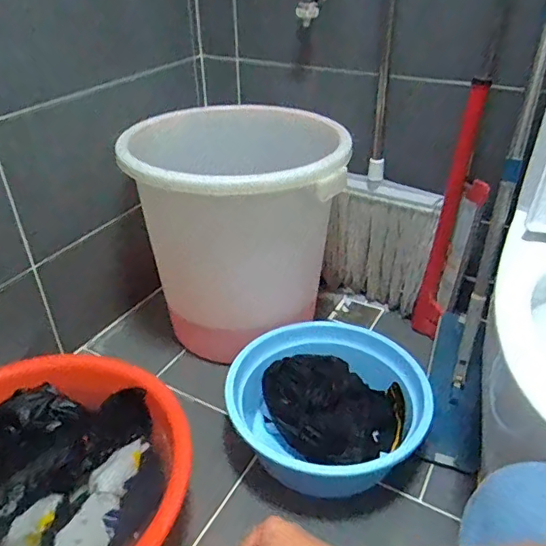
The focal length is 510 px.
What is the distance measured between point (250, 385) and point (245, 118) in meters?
0.678

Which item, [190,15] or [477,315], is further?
[190,15]

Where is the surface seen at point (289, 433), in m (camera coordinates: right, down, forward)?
(0.032, 0.306, 0.978)

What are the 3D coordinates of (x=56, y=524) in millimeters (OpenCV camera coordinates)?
(-328, 381, 775)

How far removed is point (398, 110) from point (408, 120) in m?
0.038

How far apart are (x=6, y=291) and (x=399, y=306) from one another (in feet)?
3.139

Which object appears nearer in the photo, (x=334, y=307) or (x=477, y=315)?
(x=477, y=315)

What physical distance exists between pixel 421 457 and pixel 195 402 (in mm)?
485

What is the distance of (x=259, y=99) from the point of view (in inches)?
57.53

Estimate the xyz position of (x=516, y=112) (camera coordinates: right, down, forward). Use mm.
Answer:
(555, -365, 1168)

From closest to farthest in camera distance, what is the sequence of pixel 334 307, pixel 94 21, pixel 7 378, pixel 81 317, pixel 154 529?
pixel 154 529
pixel 7 378
pixel 94 21
pixel 81 317
pixel 334 307

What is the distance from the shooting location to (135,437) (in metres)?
0.906

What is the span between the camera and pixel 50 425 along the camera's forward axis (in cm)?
91.5

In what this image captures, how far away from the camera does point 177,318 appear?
1.199 meters

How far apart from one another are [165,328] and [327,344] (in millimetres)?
492

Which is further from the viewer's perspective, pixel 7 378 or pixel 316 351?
pixel 316 351

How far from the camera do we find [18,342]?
107.9 centimetres

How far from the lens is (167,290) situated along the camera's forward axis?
3.850 ft

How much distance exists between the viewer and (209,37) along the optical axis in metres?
1.415

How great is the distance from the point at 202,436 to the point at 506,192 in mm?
800

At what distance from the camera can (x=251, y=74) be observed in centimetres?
142.0

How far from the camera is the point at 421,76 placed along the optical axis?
44.95 inches

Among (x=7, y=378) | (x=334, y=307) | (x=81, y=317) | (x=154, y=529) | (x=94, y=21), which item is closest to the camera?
(x=154, y=529)
